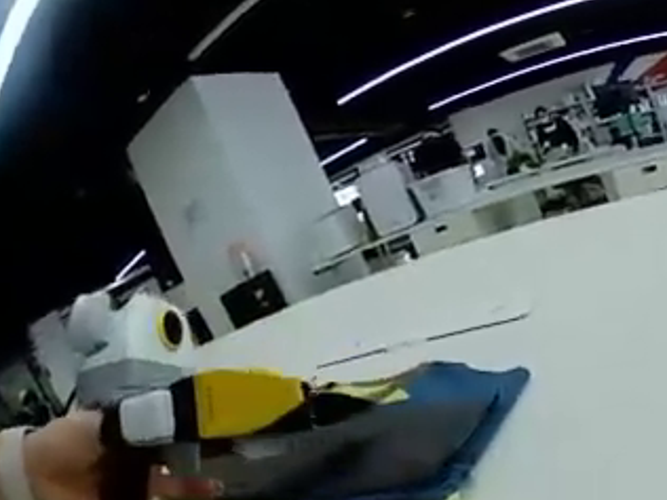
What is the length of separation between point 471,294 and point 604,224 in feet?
1.02

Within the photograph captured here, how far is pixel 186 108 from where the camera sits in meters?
3.08

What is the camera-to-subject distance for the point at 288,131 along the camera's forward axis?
11.689ft

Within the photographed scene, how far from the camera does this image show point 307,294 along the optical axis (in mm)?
3040

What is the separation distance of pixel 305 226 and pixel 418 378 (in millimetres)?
2947

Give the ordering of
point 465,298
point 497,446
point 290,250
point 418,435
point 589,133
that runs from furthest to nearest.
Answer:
point 589,133 > point 290,250 > point 465,298 > point 418,435 > point 497,446

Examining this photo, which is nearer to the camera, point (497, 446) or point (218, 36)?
point (497, 446)

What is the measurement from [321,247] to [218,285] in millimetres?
890

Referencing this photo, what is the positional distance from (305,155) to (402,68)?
2.05m

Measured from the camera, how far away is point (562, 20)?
15.497ft

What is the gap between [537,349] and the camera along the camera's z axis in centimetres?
32.4

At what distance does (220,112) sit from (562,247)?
2899 mm

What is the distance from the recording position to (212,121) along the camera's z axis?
3004 millimetres

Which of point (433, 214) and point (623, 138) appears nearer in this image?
point (433, 214)

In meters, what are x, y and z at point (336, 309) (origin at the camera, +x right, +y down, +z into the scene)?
(0.007, 0.126, 0.944)

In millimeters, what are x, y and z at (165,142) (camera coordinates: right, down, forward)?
(-1293, -899, 3238)

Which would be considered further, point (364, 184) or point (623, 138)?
point (623, 138)

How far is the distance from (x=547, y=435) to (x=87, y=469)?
0.27 meters

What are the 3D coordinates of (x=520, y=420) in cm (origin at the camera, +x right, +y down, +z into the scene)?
(11.3, 10.0, 23.7)

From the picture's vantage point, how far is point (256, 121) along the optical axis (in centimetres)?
332.4

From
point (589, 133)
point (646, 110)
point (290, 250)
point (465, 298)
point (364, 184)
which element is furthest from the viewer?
point (589, 133)

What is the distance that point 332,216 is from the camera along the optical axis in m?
2.82

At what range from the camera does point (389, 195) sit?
8.467 feet
